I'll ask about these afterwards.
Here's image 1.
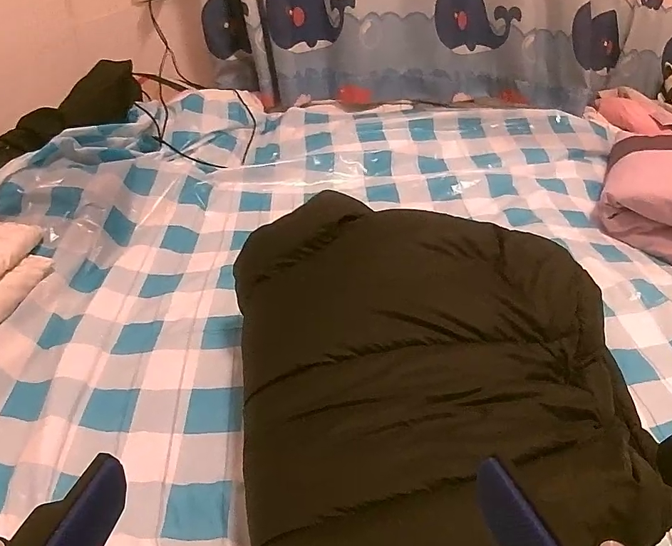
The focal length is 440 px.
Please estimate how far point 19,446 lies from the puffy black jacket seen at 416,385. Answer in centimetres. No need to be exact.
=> Estimated: 38 centimetres.
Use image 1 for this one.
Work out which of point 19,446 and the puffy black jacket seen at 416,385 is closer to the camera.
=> The puffy black jacket seen at 416,385 is nearer.
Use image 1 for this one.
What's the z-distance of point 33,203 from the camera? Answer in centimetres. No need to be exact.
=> Depth: 59 centimetres.
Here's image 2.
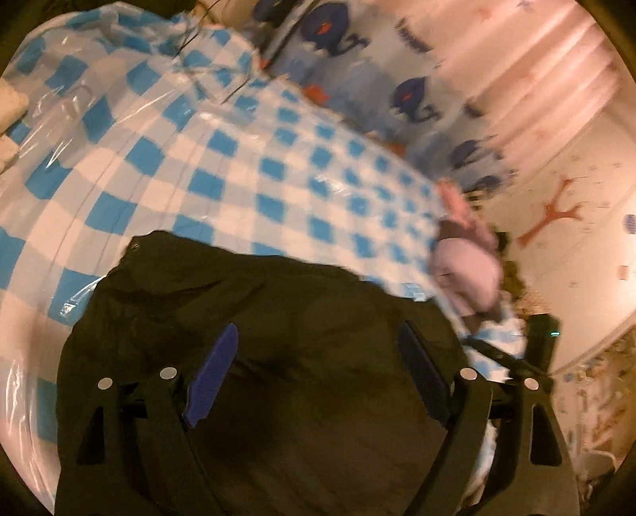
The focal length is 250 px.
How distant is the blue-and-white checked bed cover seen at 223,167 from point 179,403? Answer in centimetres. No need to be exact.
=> 40 centimetres
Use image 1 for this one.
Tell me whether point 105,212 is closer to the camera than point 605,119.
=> yes
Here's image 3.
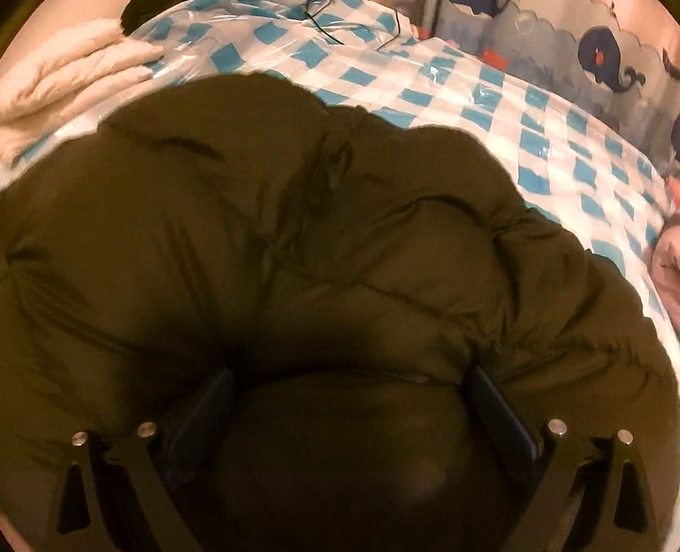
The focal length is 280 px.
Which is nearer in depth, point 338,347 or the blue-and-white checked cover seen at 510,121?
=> That's point 338,347.
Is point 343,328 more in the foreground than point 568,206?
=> yes
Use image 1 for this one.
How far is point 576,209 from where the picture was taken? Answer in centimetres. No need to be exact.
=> Maybe 72 centimetres.
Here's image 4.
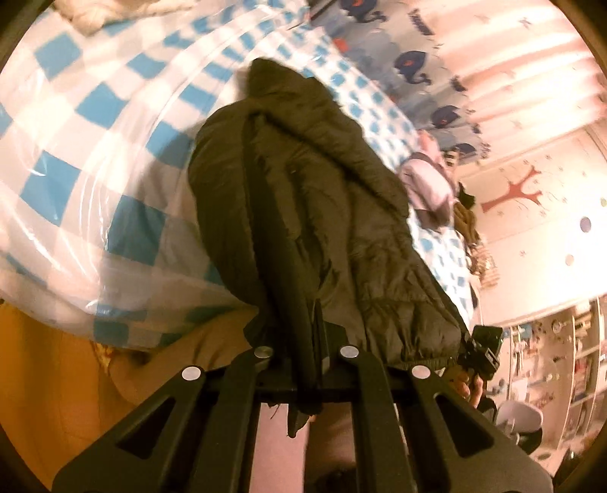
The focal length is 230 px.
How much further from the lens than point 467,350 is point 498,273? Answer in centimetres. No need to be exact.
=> Looks like 96 centimetres.
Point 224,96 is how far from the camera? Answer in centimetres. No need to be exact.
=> Close to 30 centimetres.
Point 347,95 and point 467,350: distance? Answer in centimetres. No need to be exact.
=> Just about 87 centimetres.
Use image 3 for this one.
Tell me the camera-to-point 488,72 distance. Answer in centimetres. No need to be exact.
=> About 44 centimetres.
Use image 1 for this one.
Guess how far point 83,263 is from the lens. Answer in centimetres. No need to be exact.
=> Close to 57 centimetres.
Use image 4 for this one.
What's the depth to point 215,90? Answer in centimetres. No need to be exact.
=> Roughly 29 centimetres.
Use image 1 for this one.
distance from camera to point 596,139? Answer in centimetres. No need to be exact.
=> 87 centimetres from the camera.
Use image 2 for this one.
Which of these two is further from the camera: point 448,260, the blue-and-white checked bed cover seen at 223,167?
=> Point 448,260 is the farther one.
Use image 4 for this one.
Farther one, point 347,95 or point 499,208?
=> Point 499,208 is more distant.
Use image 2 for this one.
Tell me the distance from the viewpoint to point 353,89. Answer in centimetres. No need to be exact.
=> About 78 centimetres.
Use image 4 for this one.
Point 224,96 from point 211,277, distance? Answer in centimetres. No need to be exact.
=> Best guess: 28 centimetres.
